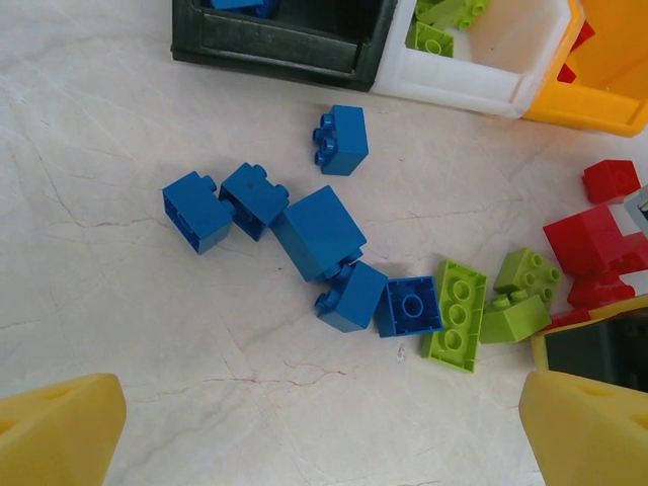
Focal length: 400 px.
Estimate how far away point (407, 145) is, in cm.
28.4
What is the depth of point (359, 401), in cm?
22.3
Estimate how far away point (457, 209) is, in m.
0.282
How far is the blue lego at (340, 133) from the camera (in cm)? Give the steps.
Actual size ~ 4.2 cm
Edge pixels: (340, 105), (340, 174)
Size in the image = 174 - 105 = 69 px
Distance = focal length * actual size / size in the image = 400 * 4.2 / 69 = 24.3 cm
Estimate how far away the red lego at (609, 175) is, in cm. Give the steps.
Actual size ~ 3.6 cm
Edge pixels: (605, 160), (617, 203)
Size in the image = sqrt((617 - 605)**2 + (203 - 160)**2) = 45 px
Distance = focal length * actual size / size in the image = 400 * 3.6 / 45 = 32.0 cm
